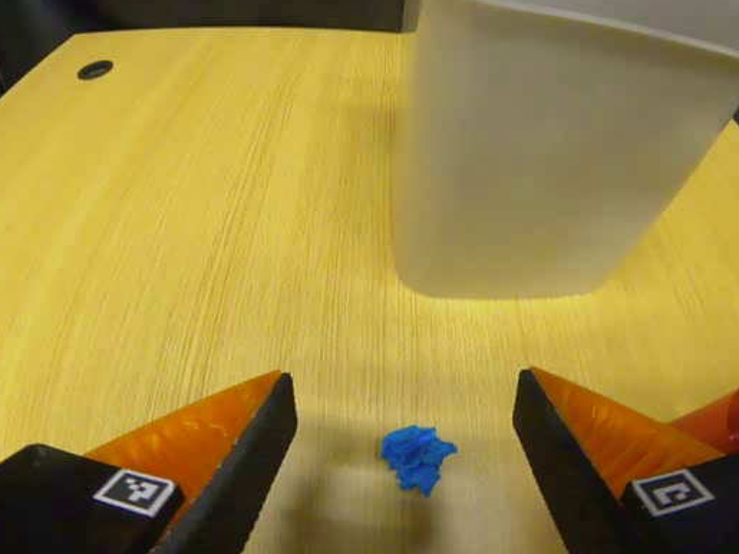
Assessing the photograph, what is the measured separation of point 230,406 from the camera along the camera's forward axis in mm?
132

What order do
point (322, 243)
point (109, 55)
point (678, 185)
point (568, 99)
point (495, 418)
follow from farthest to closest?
1. point (109, 55)
2. point (322, 243)
3. point (495, 418)
4. point (678, 185)
5. point (568, 99)

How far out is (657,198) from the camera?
21.3 centimetres

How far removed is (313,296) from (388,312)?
4.9cm

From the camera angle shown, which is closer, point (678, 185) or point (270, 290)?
point (678, 185)

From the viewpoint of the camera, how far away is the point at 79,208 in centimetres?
32.3

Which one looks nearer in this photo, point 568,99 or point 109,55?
point 568,99

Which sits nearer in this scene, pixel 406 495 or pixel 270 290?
pixel 406 495

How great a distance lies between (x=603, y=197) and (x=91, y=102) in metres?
0.507

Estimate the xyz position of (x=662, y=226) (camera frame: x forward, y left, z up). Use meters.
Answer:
(0.341, -0.254, 0.040)

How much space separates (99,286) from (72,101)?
30.2 centimetres

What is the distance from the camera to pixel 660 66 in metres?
0.139

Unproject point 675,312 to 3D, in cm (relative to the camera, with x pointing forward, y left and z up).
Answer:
(29.5, -22.9, -4.2)

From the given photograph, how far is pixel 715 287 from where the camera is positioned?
12.23 inches

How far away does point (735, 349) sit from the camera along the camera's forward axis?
28.0cm

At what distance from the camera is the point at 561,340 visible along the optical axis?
0.283m

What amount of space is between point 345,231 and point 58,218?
0.241 m

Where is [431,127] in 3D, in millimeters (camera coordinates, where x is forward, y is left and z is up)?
(188, -27, 73)

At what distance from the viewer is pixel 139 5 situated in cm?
50.3

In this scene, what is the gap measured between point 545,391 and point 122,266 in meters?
0.285

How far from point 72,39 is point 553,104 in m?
0.723

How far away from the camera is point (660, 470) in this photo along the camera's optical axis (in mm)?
86

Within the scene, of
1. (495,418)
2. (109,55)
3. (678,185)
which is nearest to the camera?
(678,185)
